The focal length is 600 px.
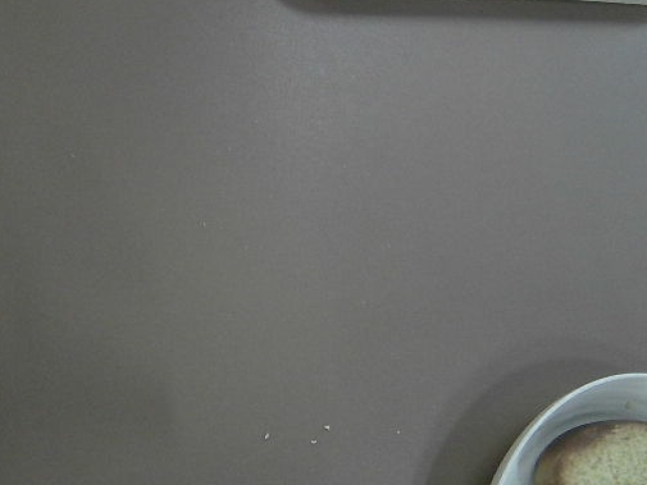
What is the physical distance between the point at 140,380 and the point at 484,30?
10.79 inches

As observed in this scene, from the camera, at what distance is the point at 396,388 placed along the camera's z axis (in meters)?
0.28

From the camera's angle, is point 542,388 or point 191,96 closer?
point 191,96

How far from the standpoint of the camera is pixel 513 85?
0.35 meters

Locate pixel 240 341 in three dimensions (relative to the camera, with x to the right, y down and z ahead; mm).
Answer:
(-37, 44, 265)

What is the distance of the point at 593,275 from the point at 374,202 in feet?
0.45

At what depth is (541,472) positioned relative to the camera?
286 mm

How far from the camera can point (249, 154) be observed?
28.8 cm

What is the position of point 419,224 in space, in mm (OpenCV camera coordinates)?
(49, -9, 310)

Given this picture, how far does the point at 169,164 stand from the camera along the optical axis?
273 mm

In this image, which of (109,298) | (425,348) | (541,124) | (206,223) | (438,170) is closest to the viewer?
(109,298)

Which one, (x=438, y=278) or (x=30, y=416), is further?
(x=438, y=278)

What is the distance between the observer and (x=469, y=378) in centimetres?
29.8

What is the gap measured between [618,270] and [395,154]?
14.8 centimetres

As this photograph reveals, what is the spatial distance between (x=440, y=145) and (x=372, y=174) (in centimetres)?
4.6

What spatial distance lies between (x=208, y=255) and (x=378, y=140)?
4.34 inches

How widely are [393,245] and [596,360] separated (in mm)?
130

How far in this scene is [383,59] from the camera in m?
0.33

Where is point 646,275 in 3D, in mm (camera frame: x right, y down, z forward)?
(187, 19, 353)

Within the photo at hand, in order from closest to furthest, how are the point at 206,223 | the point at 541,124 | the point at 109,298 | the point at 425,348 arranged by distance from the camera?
the point at 109,298 < the point at 206,223 < the point at 425,348 < the point at 541,124

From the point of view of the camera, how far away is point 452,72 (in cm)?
34.1

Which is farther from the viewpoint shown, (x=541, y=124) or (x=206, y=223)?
(x=541, y=124)

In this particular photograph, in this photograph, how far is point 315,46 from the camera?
31.5 centimetres
